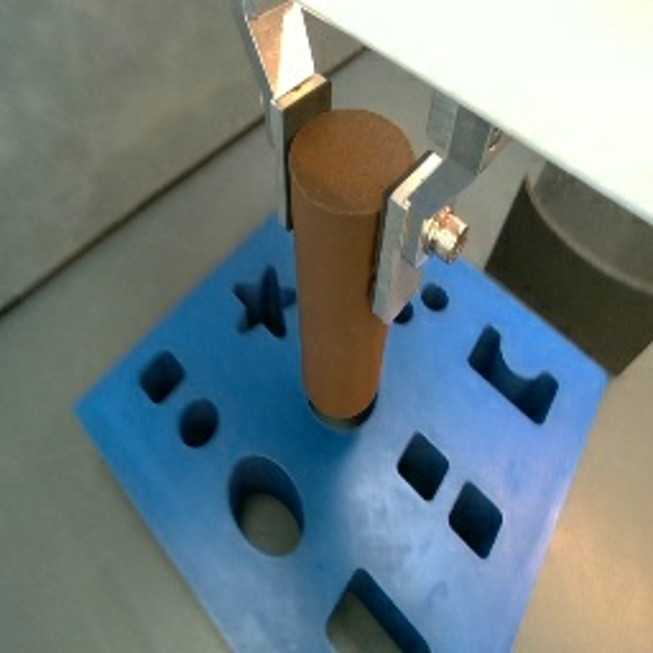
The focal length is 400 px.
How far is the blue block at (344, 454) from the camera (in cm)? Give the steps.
Physical size: about 25.1 cm
Edge pixels: (111, 370), (552, 530)
Apparent size = sqrt((552 - 111)^2 + (530 - 370)^2) = 469 px
Distance = focal length * physical size / apparent size = 400 * 25.1 / 469 = 21.4 cm
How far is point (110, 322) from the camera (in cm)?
30.8
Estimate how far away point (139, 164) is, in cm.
35.4
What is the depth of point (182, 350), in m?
0.241
